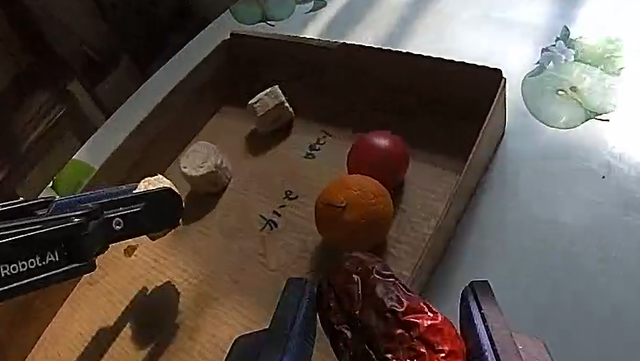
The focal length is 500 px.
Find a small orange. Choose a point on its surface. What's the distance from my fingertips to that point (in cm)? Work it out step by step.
Where the fingertips would meet: at (387, 299), depth ≈ 12.9 cm
Small orange: at (352, 208), depth ≈ 21.3 cm
Forward = object depth − fingertip depth = 21.3 − 12.9 = 8.4 cm
Right of the fingertips ≈ -1.4 cm
Down from the fingertips ≈ -1.7 cm
Total distance = √(forward² + right² + down²) = √(8.4² + (-1.4)² + (-1.7)²) = 8.7 cm
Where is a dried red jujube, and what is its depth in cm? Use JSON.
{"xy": [401, 354], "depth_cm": 10.0}
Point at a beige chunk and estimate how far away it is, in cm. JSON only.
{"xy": [205, 168], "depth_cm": 26.7}
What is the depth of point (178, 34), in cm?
204.2
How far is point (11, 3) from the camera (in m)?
1.435
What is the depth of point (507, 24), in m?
0.324
